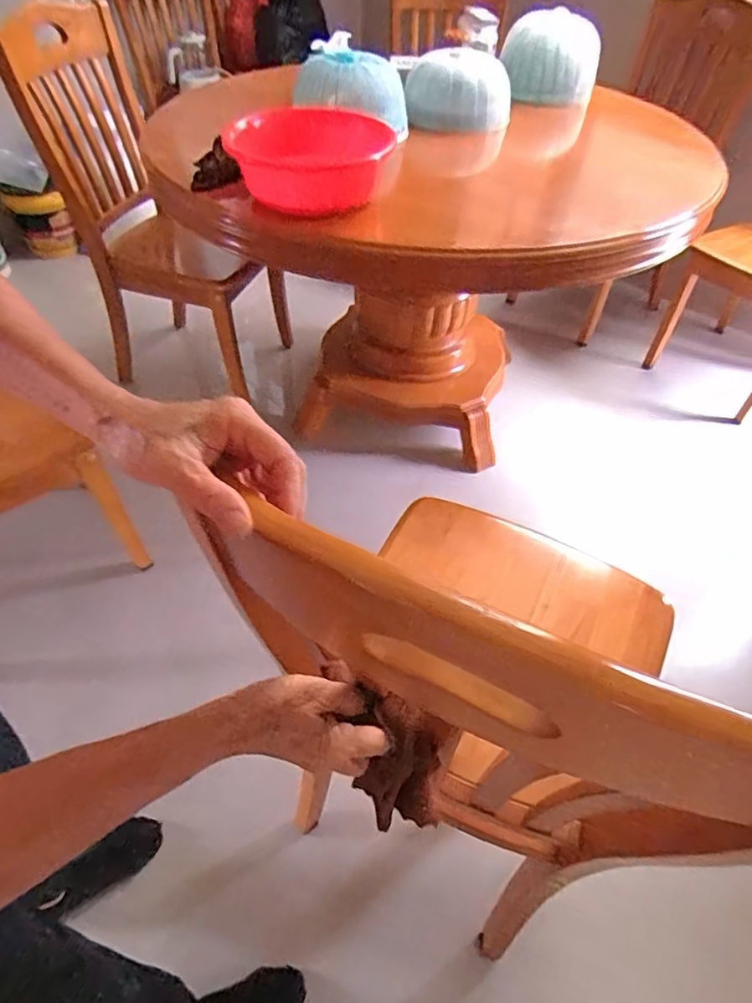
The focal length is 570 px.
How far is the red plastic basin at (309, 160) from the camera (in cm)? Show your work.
Edge pixels: (220, 138), (396, 145)
Actual size ≈ 29.6 cm
Size in pixels = sqrt((396 - 220)^2 + (145 - 138)^2) = 176 px
Depth = focal length * actual size / size in pixels = 570 * 29.6 / 176 = 95.9 cm
